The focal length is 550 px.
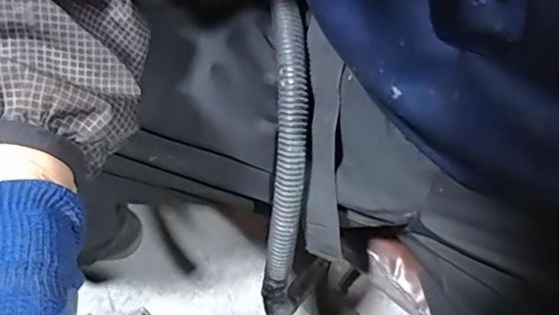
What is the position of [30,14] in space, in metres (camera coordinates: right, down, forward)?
(-0.110, -0.063, 0.241)

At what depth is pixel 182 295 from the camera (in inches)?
27.49

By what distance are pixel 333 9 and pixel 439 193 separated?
149 millimetres

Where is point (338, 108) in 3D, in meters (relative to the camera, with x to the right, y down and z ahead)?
(0.040, -0.033, 0.371)

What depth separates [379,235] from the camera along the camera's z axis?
0.478 m

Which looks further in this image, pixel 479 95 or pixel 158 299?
pixel 158 299

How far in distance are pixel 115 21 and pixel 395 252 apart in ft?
0.975

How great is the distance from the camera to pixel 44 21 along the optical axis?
24.4cm

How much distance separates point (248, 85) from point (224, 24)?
44 millimetres

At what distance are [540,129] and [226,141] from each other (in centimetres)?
19.9

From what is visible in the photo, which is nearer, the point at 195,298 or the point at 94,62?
the point at 94,62

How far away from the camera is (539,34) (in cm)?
20.7

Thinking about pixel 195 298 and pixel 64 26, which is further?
pixel 195 298

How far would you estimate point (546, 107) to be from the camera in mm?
215

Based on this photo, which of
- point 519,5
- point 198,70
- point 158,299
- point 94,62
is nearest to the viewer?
point 519,5

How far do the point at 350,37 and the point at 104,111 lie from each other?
0.380ft

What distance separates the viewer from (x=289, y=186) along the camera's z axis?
1.253 ft

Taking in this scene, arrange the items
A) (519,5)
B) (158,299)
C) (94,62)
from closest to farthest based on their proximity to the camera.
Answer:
(519,5), (94,62), (158,299)

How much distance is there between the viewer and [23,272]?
193 millimetres

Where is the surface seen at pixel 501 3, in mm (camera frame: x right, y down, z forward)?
(84, -58, 210)

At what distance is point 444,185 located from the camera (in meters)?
0.341

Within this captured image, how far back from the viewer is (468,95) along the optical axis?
23.9 centimetres

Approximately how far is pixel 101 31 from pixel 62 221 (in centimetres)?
11.9
